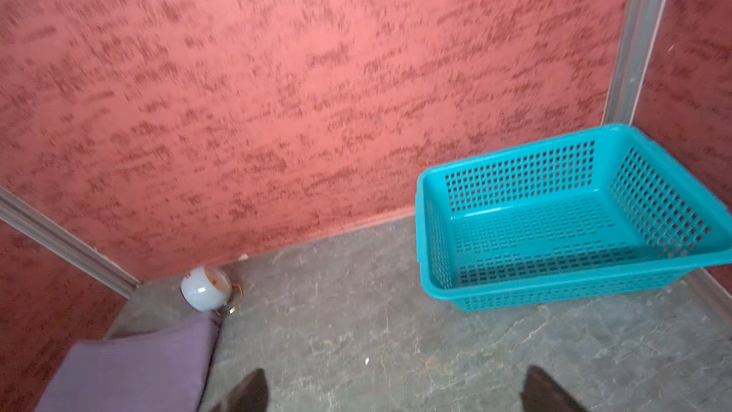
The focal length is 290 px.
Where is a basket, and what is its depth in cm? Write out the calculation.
Position in the image: (575, 216)
Opposite edges: (571, 134), (590, 296)
Span in pixels = sqrt((590 - 571)^2 + (296 - 134)^2) = 163 px
Real span ≈ 25.0 cm
Depth = focal length * real span / span in pixels = 290 * 25.0 / 163 = 44.5 cm
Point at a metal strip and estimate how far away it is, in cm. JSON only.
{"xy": [642, 34], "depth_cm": 42.6}
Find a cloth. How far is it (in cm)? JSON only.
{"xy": [118, 405], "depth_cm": 52.4}
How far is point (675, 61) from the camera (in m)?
0.400
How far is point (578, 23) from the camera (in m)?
0.434
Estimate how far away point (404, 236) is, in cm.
58.9
